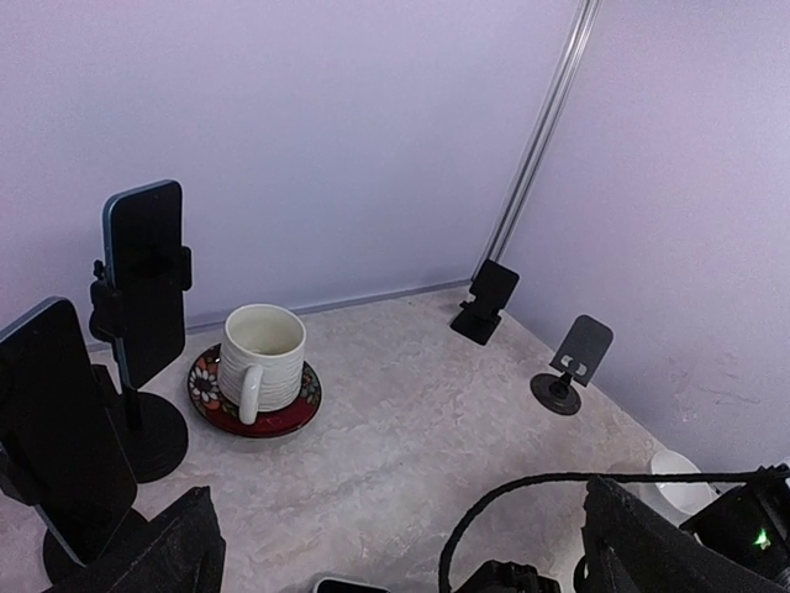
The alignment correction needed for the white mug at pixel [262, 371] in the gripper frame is 13.5 cm left and 16.6 cm down.
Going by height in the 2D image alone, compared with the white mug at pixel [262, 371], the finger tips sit lower.
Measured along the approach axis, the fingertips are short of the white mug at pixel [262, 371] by 28.6 cm.
